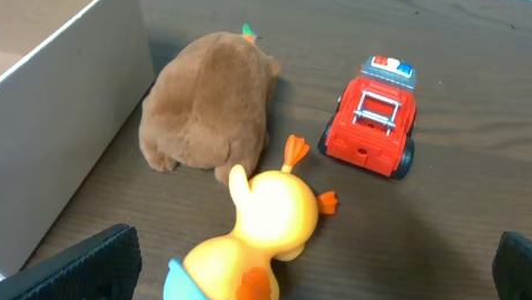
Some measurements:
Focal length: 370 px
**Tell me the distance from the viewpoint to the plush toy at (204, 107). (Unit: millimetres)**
About 230 millimetres

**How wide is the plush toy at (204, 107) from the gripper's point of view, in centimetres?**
About 7.5 centimetres

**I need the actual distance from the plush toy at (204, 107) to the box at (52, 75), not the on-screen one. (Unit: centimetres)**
About 8.3 centimetres

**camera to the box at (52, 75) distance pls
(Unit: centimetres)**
About 20.4 centimetres

